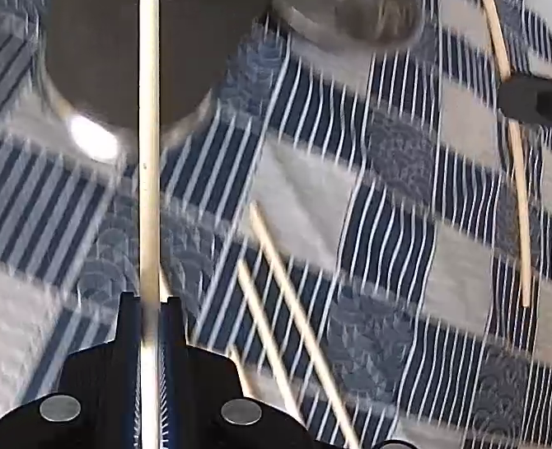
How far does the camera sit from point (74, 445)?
6.7 cm

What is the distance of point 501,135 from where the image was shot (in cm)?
46.2

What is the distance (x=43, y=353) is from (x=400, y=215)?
0.843 feet

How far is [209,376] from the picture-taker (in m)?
0.09

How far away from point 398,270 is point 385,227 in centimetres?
3.1

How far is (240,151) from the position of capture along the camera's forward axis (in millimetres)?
324

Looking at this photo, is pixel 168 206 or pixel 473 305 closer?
pixel 168 206

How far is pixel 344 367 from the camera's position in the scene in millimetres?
307

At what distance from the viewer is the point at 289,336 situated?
11.69 inches

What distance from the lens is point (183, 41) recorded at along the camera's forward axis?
0.22 m

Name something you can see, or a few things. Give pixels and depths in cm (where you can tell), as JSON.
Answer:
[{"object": "tan chopstick", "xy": [498, 37]}, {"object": "pale chopstick", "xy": [149, 177], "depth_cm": 11.6}]

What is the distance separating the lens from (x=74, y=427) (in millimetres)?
68

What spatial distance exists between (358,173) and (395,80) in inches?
4.34

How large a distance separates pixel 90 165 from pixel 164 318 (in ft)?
0.65

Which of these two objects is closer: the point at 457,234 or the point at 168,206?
the point at 168,206

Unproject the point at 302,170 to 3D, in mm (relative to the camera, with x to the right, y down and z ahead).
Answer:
(18, -36, 340)

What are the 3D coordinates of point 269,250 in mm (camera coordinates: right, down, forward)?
(-4, 16, 308)

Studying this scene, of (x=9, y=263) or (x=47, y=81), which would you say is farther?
(x=47, y=81)
